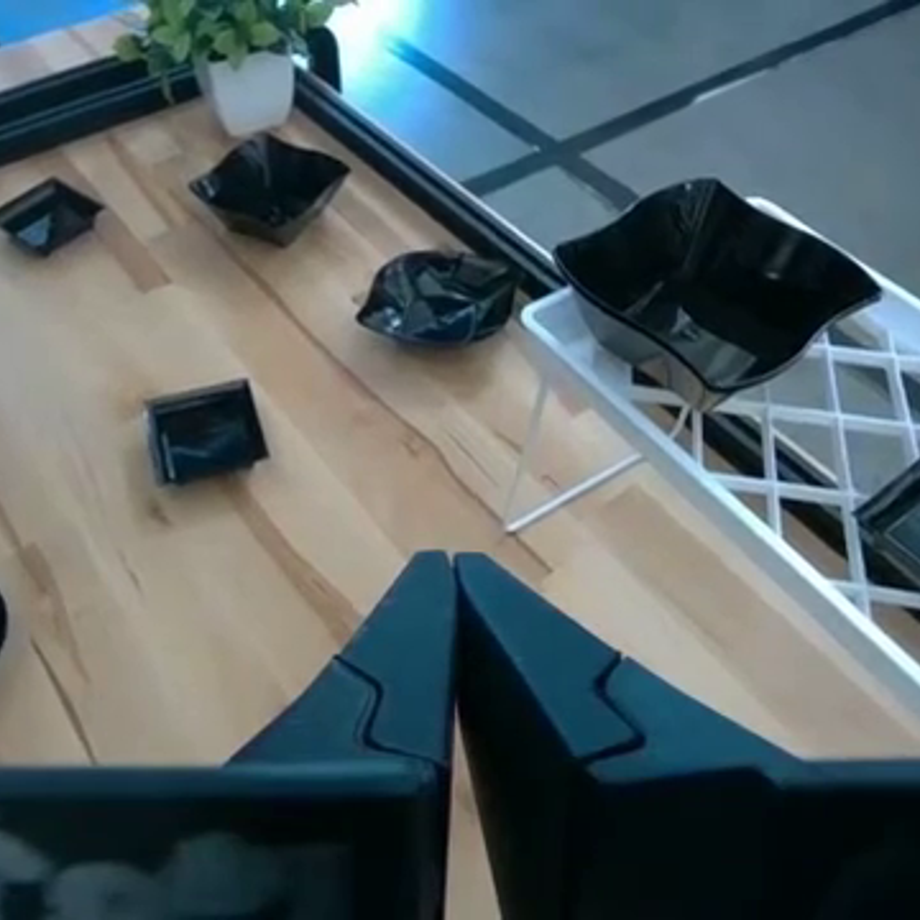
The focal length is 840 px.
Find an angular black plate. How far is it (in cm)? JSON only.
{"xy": [208, 443], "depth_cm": 46.7}
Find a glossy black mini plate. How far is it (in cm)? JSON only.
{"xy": [49, 215], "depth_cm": 59.2}
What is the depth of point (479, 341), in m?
0.530
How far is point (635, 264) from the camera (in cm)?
31.8
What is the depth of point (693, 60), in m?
2.436
